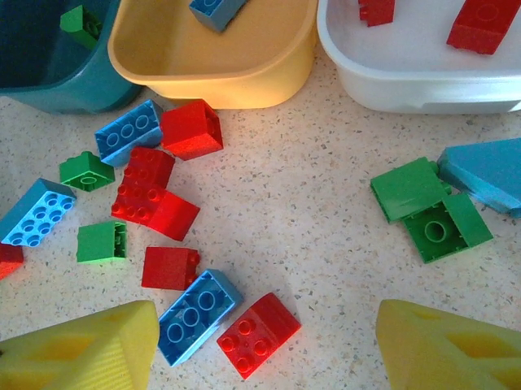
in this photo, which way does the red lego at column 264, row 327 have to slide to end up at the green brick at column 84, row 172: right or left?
Left.
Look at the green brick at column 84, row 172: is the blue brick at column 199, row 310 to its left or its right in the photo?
Right.
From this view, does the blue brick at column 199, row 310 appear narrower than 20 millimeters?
No.
